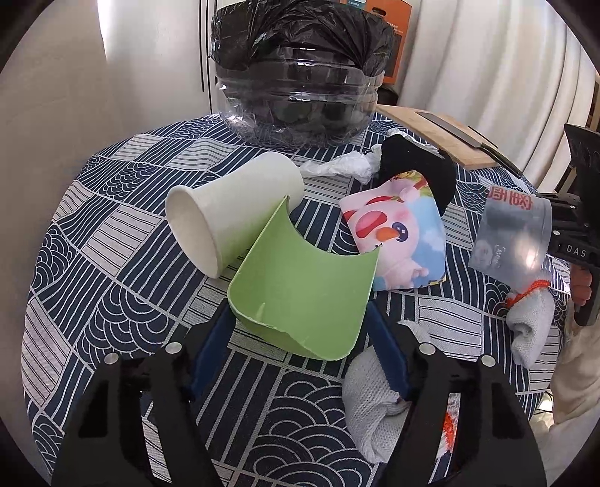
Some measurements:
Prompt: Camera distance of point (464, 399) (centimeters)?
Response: 5.4 centimeters, roughly.

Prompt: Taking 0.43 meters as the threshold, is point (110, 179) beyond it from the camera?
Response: no

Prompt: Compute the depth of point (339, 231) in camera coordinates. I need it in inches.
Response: Its depth is about 7.6 inches.

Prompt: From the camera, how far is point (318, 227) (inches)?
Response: The camera is 7.6 inches from point (318, 227).

